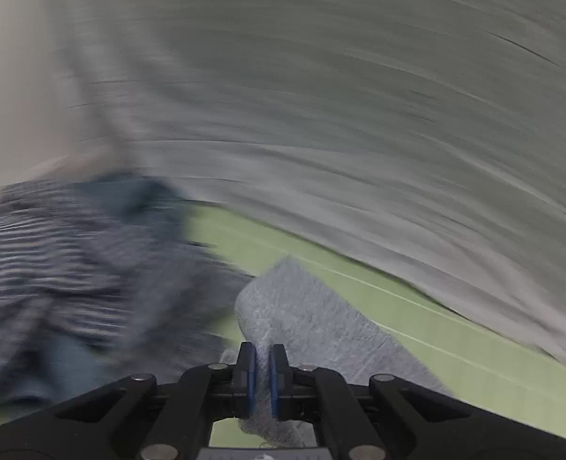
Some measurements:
point [435, 204] depth value: 35.1 cm
farther from camera (point [89, 378] vs point [443, 20]): point [443, 20]
viewer distance to point [555, 220]: 27.6 cm
range to point [213, 195]: 45.7 cm
distance camera to point [555, 328]: 29.2 cm
depth reading for point [71, 194]: 32.7 cm
point [435, 204] ↔ point [71, 194] distance: 38.7 cm
